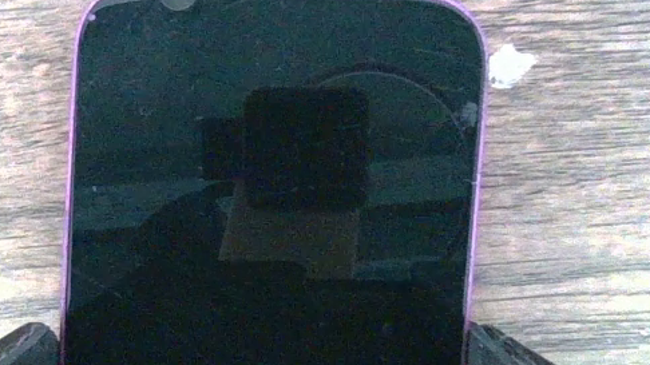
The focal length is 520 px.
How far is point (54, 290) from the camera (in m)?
0.101
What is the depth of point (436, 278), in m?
0.089
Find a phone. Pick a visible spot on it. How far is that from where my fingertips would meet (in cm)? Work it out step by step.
Where the fingertips would meet: at (258, 358), depth ≈ 9.5 cm
Phone: at (277, 139), depth ≈ 8.9 cm
Forward = object depth − fingertip depth = 8.9 − 9.5 = -0.6 cm
Right of the fingertips ≈ 0.3 cm
Down from the fingertips ≈ -4.0 cm
Distance = √(forward² + right² + down²) = √((-0.6)² + 0.3² + (-4.0)²) = 4.1 cm
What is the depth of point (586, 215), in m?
0.094
